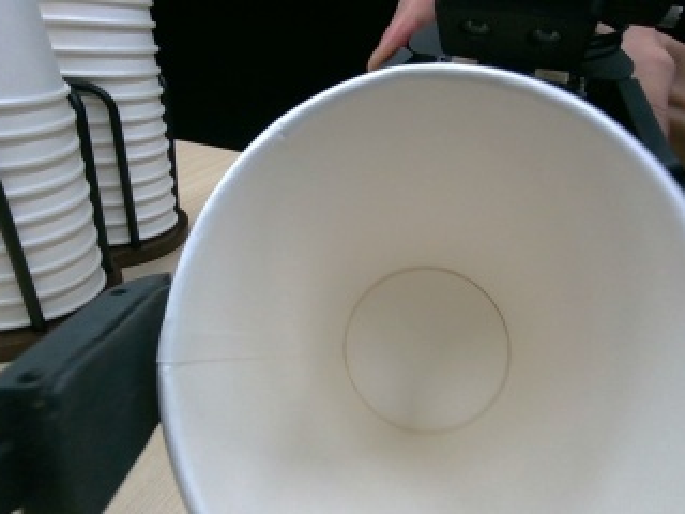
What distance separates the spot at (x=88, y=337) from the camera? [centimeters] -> 6.4 centimeters.
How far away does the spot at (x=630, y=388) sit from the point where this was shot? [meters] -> 0.067 meters.
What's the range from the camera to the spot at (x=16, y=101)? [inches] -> 8.4 inches.
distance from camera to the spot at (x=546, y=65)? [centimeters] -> 14.9 centimeters.
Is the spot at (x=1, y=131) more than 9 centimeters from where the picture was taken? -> Yes.
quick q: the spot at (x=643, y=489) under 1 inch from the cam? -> No.
